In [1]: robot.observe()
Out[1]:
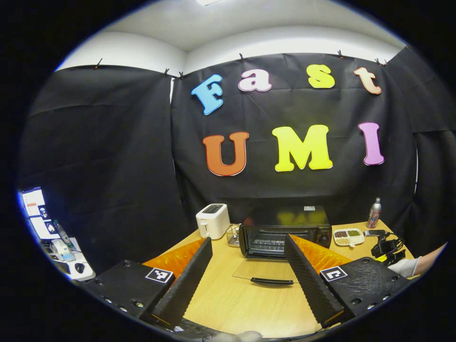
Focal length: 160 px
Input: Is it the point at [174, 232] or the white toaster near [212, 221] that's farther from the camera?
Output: The point at [174, 232]
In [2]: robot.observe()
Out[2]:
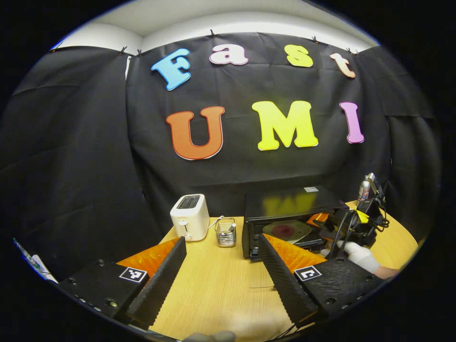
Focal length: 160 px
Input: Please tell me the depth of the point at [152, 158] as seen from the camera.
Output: 29.3 inches
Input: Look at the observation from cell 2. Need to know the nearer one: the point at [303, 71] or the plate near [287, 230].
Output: The plate near [287, 230]
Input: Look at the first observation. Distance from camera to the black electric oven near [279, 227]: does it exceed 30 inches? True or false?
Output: False
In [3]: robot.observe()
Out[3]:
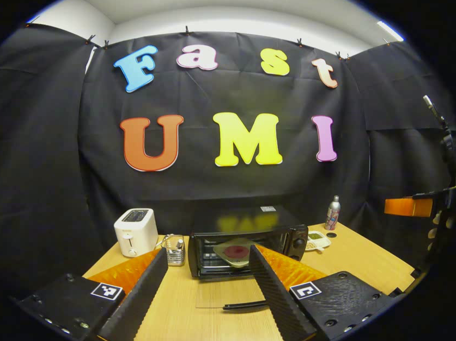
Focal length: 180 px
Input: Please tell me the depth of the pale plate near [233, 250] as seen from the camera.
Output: 19.7 inches
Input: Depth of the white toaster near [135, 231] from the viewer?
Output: 18.4 inches
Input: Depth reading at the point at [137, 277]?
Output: 3.2 inches
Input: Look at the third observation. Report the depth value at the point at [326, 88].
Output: 34.2 inches
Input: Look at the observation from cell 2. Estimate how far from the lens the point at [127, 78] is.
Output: 25.5 inches
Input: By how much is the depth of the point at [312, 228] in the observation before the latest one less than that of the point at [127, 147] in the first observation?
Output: 11.9 inches
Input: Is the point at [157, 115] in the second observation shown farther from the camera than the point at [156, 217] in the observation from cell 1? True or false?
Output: False
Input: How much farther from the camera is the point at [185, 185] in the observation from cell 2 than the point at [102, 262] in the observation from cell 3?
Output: 14.5 inches
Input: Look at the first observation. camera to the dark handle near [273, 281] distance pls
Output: 13.9 inches
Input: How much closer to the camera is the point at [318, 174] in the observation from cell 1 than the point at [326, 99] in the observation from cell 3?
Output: 5.3 inches
